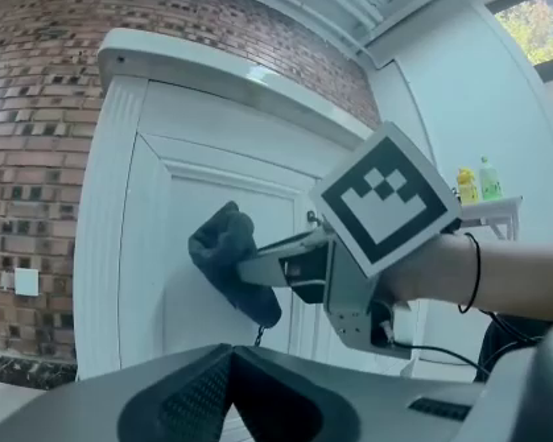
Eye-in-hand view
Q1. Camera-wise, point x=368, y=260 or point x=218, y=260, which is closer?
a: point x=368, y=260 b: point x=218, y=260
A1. a: point x=368, y=260

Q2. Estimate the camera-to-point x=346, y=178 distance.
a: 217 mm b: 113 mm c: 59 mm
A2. b: 113 mm

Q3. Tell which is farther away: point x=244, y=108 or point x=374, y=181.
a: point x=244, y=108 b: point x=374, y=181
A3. a: point x=244, y=108

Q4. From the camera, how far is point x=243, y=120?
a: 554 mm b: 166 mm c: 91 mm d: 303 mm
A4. d: 303 mm

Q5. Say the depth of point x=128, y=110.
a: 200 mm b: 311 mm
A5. a: 200 mm

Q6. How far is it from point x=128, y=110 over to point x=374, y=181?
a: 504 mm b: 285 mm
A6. b: 285 mm

